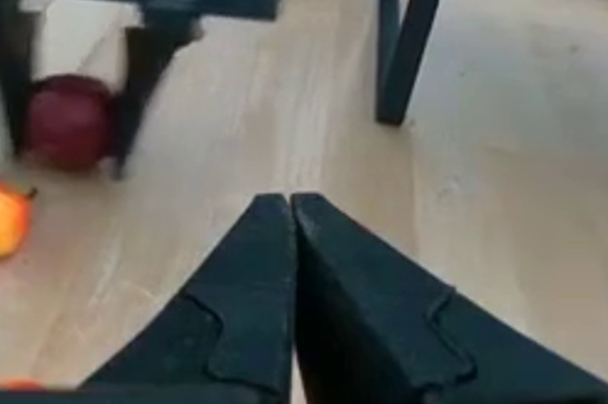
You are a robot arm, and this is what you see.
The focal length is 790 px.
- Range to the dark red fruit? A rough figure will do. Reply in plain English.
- The estimated depth of the dark red fruit from the camera is 0.36 metres.
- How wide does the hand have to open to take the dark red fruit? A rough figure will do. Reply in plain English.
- The dark red fruit is approximately 0.04 metres in width.
